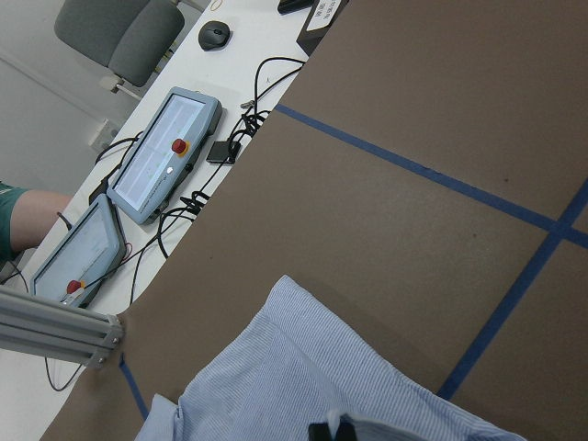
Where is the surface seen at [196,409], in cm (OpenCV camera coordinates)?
(-10.5, 20.3, 45.2)

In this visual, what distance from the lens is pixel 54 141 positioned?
7.054 feet

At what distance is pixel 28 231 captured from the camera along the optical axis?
4.244ft

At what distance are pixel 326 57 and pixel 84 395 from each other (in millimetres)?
571

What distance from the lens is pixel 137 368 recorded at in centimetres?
54.0

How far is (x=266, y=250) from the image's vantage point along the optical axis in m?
0.49

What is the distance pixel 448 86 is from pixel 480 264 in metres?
0.20

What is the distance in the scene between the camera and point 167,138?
35.76 inches

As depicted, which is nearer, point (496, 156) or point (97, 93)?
point (496, 156)

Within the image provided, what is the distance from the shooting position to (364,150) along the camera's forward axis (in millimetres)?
470

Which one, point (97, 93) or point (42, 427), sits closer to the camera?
point (42, 427)

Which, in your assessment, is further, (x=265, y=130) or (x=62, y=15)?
(x=62, y=15)

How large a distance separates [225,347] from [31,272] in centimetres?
87.8

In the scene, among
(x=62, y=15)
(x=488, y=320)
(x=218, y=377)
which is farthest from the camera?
(x=62, y=15)

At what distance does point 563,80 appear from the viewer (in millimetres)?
367

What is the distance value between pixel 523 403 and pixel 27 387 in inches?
38.02

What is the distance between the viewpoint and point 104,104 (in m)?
2.25

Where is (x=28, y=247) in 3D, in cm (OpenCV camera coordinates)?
(-83.8, 8.9, 133.1)

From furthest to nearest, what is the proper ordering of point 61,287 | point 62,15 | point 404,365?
1. point 62,15
2. point 61,287
3. point 404,365

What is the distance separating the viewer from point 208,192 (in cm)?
79.6

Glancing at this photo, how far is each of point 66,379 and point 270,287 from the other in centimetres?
58.9

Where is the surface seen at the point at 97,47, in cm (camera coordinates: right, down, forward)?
(-86.6, -75.5, 186.2)

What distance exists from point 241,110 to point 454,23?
0.47 m
